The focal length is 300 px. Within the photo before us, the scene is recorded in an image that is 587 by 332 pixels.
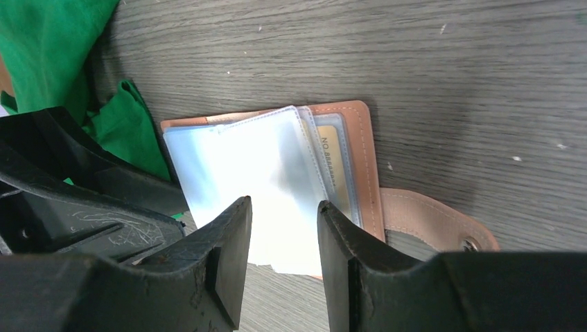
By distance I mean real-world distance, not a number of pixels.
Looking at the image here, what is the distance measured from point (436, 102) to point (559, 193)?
50 mm

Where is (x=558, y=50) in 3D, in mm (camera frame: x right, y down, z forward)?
(77, -33, 87)

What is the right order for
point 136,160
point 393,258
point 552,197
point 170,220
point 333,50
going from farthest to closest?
point 136,160 → point 170,220 → point 333,50 → point 552,197 → point 393,258

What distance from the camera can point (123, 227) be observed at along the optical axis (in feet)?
0.57

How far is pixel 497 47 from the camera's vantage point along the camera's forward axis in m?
0.10

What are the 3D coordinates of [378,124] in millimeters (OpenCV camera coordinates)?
(36, -18, 126)

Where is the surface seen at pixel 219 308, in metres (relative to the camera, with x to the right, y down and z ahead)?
(-0.020, 0.039, 0.080)

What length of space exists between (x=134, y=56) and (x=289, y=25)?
134 mm

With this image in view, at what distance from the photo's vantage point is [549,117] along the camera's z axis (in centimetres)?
9.4

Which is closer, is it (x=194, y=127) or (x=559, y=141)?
(x=559, y=141)

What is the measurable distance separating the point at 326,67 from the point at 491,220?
9.0cm

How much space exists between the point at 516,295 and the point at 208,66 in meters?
0.17

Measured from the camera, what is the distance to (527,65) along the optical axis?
0.09 meters

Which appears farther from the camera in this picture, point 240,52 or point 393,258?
point 240,52

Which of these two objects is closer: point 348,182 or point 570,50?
point 570,50

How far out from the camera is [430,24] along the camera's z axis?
10.3 centimetres

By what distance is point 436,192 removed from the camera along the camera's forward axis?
0.12 metres

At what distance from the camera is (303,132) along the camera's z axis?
0.14 metres

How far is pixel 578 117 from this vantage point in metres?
0.09

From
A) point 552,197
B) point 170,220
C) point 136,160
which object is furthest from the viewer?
point 136,160

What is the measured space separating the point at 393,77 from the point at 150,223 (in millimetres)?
153

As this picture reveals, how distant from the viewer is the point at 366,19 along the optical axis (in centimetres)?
11.4

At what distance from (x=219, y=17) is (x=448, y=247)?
0.500 feet
